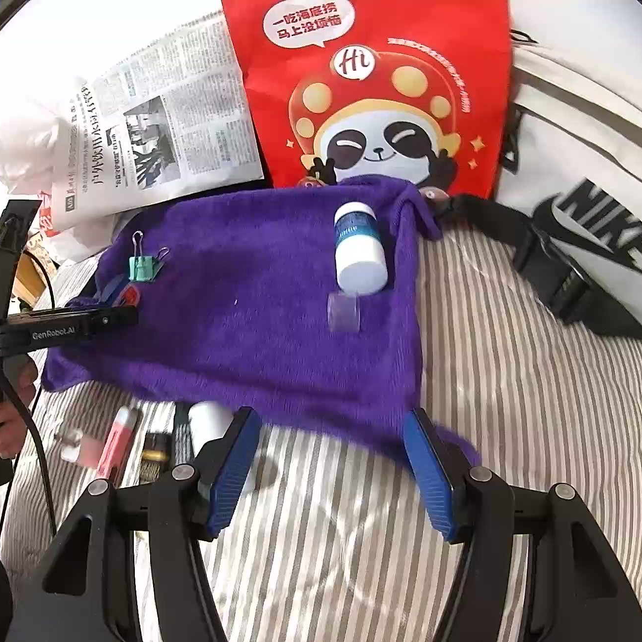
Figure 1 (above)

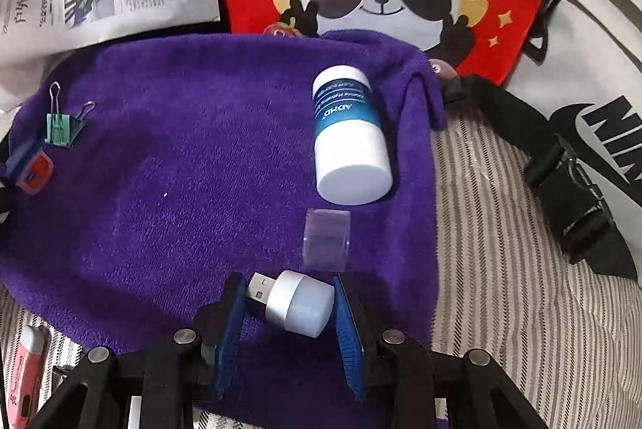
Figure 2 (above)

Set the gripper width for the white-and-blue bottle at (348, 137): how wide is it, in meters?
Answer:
approx. 0.035 m
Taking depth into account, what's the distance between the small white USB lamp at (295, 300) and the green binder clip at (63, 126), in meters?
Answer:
approx. 0.221 m
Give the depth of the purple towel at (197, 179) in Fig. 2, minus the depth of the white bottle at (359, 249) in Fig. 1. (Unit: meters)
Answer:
-0.042 m
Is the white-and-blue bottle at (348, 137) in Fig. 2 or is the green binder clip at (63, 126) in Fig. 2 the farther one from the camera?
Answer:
the green binder clip
